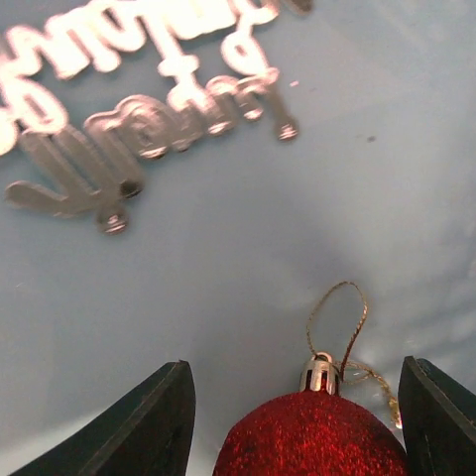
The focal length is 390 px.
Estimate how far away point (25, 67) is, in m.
0.088
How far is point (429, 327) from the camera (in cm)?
12.2
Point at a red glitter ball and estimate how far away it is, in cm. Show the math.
Location: (312, 433)
Endpoints: (229, 433), (391, 433)
Size in the image = 391 - 229 = 162 px
Real size ≈ 3.5 cm
Distance = focal length * real size / size in the image = 390 * 3.5 / 162 = 8.4 cm
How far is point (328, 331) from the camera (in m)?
0.113
